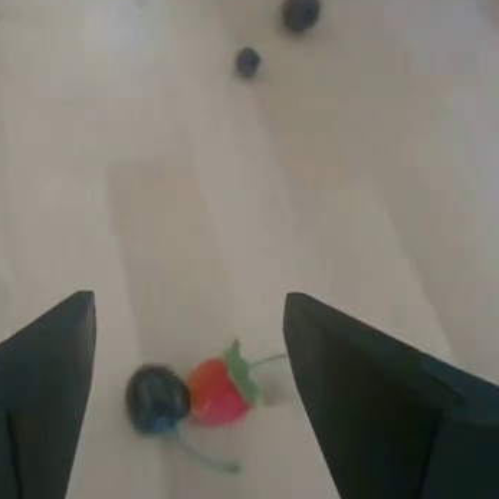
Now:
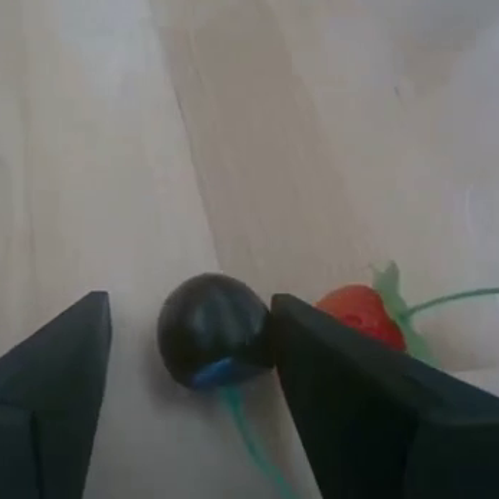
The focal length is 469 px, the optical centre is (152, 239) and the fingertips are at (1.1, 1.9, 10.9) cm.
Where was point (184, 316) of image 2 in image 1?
[136, 389]
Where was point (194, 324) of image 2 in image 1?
[142, 393]
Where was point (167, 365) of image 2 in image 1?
[130, 417]
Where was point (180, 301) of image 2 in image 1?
[134, 380]
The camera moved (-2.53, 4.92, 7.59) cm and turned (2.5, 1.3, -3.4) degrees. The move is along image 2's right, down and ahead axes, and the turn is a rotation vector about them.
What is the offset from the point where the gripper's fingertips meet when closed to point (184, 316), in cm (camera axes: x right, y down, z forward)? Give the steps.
Same point in image 1: (136, 389)
Lens distortion: small
Without the rotation = (136, 389) rotated by (-2.5, -1.3, 3.4) degrees = (115, 411)
Disparity in y = 411 - 316 = 95 px
Pixels from centre = 411 - 239 = 172 px
Depth = (focal length * move down - pixels from centre * move ahead) / disparity = (469 * 4.92 - 172 * 7.59) / 95 = (2307.48 - 1305.48) / 95 = 1002 / 95 = 10.5 cm
Right of the camera = (x - centre x) * depth / focal length = (184 - 152) * 10.5 / 469 = 0.7 cm
Down from the camera = (y - centre y) * depth / focal length = (316 - 239) * 10.5 / 469 = 1.7 cm
Offset = (right, down, depth) - fingertips = (0.7, 1.7, 10.5) - (1.1, 1.9, 10.9) = (-0.4, -0.2, -0.4) cm
Between the fingers? yes
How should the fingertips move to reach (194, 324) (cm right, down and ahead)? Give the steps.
Same point in image 1: (142, 393)
Lens distortion: small
Without the rotation = (142, 393) rotated by (-2.5, -1.3, 3.4) degrees = (121, 415)
Disparity in y = 415 - 324 = 91 px
Pixels from centre = 415 - 239 = 176 px
Depth = (focal length * move down - pixels from centre * move ahead) / disparity = (469 * 4.92 - 176 * 7.59) / 91 = (2307.48 - 1335.84) / 91 = 971.64 / 91 = 10.7 cm
Right of the camera = (x - centre x) * depth / focal length = (194 - 152) * 10.7 / 469 = 1.0 cm
Down from the camera = (y - centre y) * depth / focal length = (324 - 239) * 10.7 / 469 = 1.9 cm
Offset = (right, down, depth) - fingertips = (1.0, 1.9, 10.7) - (1.1, 1.9, 10.9) = (-0.1, 0.0, -0.2) cm
Between the fingers? yes
